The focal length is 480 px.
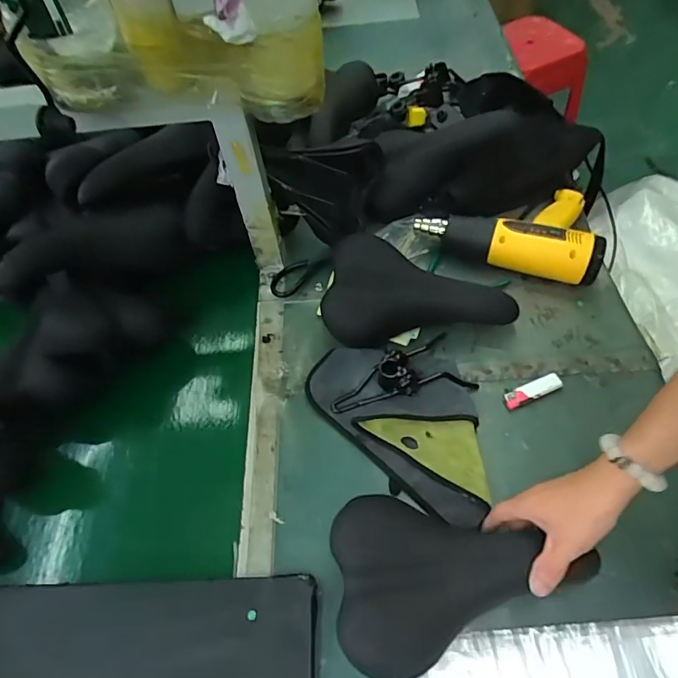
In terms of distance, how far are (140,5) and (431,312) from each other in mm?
459

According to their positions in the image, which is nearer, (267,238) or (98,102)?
(98,102)

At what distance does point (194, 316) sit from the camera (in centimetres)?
77.7

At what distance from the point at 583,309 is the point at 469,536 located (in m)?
0.39

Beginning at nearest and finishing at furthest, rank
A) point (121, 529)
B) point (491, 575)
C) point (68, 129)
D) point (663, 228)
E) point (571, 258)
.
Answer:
point (491, 575) → point (68, 129) → point (121, 529) → point (571, 258) → point (663, 228)

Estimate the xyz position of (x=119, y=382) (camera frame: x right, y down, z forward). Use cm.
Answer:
(-31.5, 6.3, 69.4)

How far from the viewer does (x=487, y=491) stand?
557 mm

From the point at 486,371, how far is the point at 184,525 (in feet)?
1.45

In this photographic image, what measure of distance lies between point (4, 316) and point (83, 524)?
15.39 inches

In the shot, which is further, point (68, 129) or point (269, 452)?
point (269, 452)

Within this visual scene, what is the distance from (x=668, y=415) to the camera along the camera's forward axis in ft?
1.30

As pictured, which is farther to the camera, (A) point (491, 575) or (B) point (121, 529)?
(B) point (121, 529)

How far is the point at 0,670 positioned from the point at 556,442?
64.1cm

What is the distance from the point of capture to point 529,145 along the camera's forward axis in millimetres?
768

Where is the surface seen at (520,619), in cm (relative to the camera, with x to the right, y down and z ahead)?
(18.4, 28.4, 49.0)

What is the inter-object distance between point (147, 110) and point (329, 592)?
560 mm

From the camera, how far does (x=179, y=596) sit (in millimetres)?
507

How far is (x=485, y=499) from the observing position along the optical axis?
55.3cm

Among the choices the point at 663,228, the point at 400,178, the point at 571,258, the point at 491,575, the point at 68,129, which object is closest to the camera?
the point at 491,575

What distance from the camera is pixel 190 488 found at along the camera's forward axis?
66.0cm

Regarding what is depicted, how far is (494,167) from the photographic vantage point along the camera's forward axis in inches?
30.45

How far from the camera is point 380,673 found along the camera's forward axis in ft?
1.40

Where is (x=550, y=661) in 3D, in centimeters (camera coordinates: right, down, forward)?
(22.2, 33.9, 51.0)
